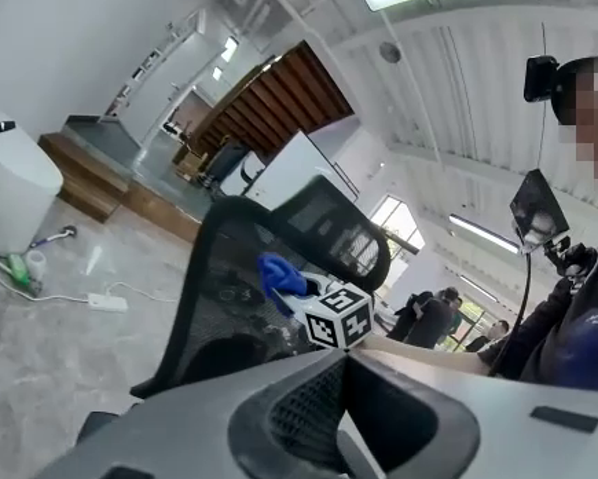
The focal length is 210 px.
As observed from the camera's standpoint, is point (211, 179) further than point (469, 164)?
Yes

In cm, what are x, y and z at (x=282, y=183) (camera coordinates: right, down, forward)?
(-18.7, -60.1, 225.9)

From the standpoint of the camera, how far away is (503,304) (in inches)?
125.62

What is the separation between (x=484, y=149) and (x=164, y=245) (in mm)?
3500

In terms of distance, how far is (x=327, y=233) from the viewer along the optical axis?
51.1 centimetres

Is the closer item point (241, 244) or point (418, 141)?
point (241, 244)

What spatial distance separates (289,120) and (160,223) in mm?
2602

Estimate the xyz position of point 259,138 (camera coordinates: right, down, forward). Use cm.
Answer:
(-82.9, -197.1, 397.1)

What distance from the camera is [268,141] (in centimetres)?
398.2

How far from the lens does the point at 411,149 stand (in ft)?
8.63

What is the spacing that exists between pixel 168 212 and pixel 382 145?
117.51 inches

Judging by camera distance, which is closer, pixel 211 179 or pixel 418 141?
pixel 418 141

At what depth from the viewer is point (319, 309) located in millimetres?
283

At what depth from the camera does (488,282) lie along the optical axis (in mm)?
3558

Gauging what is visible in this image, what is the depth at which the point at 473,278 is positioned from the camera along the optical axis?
376.6cm

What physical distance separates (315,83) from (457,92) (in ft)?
6.53

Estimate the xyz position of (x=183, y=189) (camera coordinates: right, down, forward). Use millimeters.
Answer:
(-1624, -697, 2830)

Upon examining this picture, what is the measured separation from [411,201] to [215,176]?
3.88m

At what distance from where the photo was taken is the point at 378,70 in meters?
1.98

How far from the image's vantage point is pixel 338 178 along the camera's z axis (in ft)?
8.28

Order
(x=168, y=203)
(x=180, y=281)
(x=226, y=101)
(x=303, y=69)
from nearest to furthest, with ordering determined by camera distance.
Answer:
(x=180, y=281) → (x=168, y=203) → (x=303, y=69) → (x=226, y=101)

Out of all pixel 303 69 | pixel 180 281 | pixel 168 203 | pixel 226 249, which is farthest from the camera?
pixel 303 69

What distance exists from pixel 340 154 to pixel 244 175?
1.49m
